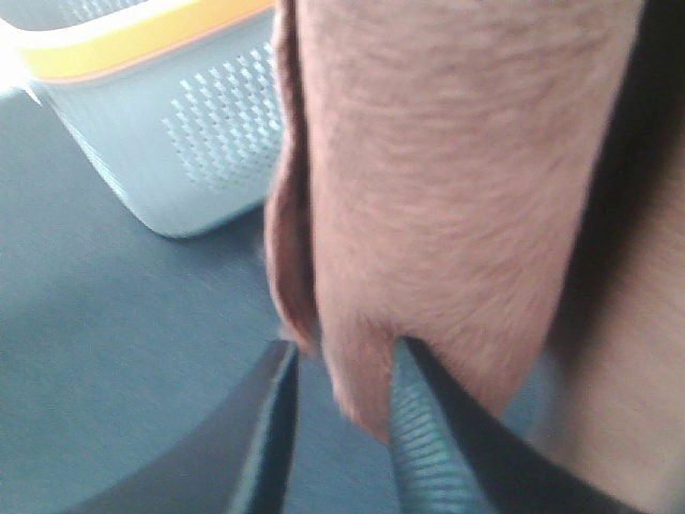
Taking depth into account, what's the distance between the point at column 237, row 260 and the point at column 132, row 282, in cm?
7.4
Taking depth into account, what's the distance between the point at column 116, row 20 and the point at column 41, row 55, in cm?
3.8
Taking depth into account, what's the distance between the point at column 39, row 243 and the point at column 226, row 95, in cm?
19.9
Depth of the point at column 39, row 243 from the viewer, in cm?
40.1
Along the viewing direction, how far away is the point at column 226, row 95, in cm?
31.5
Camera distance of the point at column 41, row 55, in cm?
25.0
